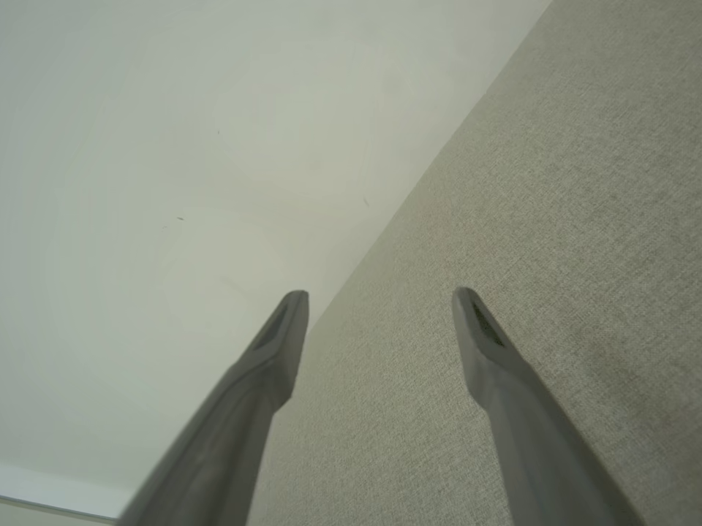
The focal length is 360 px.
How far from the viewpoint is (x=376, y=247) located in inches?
17.54

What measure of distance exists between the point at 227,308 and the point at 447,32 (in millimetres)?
602

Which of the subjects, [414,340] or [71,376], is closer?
[414,340]

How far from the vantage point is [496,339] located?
8.6 centimetres

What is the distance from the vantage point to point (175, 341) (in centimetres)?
77.9

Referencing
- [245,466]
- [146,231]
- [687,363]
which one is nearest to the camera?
[245,466]

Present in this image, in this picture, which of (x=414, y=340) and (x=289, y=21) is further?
(x=289, y=21)

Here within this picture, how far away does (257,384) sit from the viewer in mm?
82

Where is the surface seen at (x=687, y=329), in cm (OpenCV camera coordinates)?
(12.3, 2.4, 11.3)

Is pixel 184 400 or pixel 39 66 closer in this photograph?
pixel 39 66

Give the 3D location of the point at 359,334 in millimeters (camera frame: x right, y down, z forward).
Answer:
(9, 70, 350)

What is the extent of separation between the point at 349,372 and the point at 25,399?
0.970 m

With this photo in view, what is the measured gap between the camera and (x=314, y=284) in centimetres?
69.8

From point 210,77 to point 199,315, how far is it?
1.423ft

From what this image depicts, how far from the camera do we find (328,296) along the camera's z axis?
2.337 ft

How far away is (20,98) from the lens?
1.819ft

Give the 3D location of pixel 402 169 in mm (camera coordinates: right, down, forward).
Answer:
(85, -151, 586)

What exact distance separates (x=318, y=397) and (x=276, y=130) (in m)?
0.399

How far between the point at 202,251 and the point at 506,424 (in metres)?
0.673

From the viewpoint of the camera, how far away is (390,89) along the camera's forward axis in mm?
531

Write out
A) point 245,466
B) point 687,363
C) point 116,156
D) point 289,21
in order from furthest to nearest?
point 116,156, point 289,21, point 687,363, point 245,466

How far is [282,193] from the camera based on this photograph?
61.3 cm

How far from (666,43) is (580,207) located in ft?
0.331
